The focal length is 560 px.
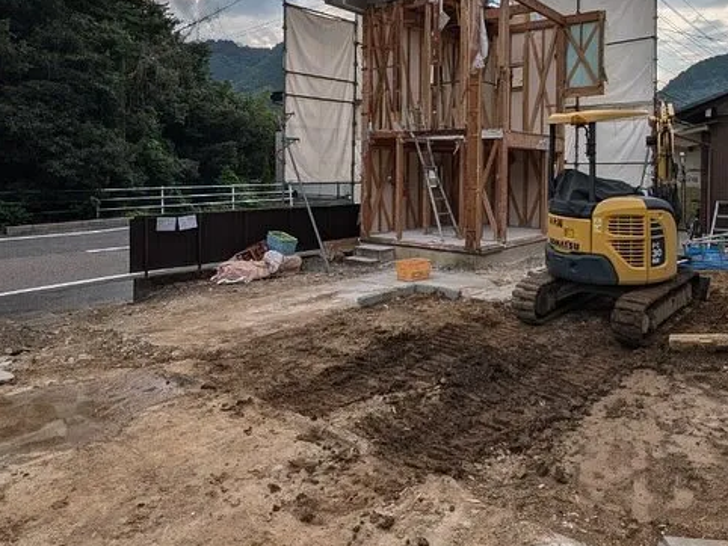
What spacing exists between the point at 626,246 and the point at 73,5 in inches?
893

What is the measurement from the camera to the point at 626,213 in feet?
19.2

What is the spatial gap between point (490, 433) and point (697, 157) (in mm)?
16330

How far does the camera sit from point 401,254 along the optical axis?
12.2m

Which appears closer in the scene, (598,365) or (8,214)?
(598,365)

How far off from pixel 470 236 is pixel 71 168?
14.3 metres

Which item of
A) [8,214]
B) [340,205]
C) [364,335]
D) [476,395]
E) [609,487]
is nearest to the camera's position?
[609,487]

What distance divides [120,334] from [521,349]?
189 inches

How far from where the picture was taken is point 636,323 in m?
5.70

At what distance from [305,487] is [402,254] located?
862cm

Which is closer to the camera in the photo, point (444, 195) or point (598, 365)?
point (598, 365)

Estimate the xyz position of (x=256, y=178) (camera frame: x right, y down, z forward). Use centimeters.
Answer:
(-536, -526, 3037)

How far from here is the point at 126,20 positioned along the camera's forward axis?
2543 centimetres

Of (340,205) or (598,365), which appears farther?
(340,205)

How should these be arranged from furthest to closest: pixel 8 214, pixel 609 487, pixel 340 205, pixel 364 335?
pixel 8 214
pixel 340 205
pixel 364 335
pixel 609 487

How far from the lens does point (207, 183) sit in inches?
1127

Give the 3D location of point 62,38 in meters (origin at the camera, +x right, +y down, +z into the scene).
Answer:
(-9.84, -8.05, 19.58)

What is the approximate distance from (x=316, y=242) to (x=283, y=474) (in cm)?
866

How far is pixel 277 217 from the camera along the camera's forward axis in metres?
11.9

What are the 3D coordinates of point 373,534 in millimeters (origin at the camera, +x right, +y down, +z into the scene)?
(101, 1349, 3323)

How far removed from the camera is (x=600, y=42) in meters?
12.2

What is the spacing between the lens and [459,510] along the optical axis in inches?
136

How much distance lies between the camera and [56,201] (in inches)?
770
